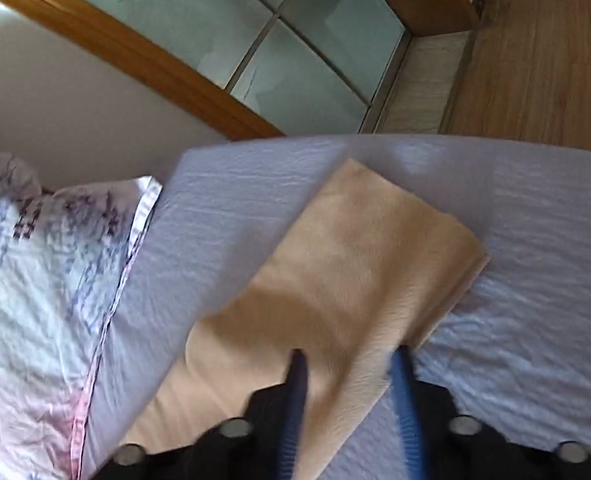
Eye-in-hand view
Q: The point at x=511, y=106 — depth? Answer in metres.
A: About 0.931 metres from the camera.
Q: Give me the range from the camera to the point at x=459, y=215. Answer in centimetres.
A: Somewhere near 13.4 centimetres.
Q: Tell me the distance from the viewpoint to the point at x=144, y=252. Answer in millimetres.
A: 341 millimetres, roughly.
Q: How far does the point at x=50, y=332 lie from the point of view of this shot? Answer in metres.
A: I'd say 0.287 metres.
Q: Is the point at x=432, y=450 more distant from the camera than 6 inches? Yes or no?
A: No
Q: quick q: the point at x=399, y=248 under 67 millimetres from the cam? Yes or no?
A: No
